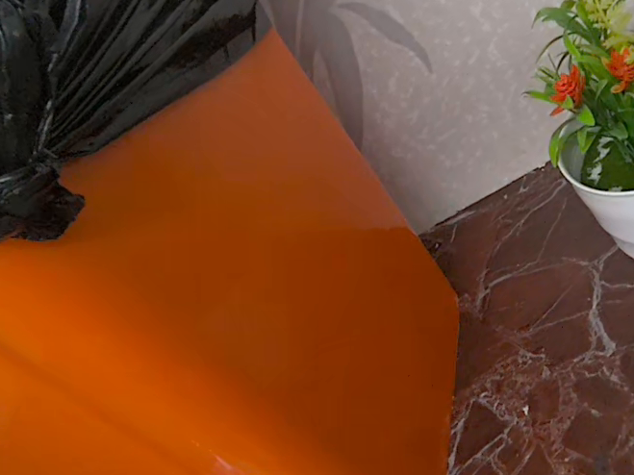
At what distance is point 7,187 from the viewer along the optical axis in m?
0.238

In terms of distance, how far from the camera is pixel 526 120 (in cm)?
59.4

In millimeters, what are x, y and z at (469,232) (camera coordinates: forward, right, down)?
(599, 147, -4)

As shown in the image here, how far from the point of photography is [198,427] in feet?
1.062

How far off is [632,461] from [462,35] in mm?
359

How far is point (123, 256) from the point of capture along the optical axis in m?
0.292

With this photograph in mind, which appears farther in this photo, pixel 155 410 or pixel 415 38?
pixel 415 38

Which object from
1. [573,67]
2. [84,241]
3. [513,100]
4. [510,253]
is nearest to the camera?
[84,241]

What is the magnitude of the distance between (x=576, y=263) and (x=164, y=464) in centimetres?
31.8

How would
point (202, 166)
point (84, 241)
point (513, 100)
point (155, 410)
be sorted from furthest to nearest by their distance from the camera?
1. point (513, 100)
2. point (202, 166)
3. point (155, 410)
4. point (84, 241)

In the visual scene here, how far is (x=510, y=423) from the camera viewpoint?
437 mm

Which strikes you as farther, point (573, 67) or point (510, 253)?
point (510, 253)

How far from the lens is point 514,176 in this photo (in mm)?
630

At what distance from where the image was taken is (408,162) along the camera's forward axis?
25.09 inches

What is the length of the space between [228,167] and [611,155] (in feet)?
0.789

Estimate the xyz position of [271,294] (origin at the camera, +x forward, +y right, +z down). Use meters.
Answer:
(0.357, -0.019, 0.028)

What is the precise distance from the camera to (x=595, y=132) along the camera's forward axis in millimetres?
371

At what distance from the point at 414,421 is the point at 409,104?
28.6 cm

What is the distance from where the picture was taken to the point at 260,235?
36.0 cm

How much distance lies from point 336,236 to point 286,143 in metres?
0.062

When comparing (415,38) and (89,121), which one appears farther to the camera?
(415,38)

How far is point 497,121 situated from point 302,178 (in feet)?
0.891

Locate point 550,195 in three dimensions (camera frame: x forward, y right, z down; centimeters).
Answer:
(55.6, 21.2, -3.5)
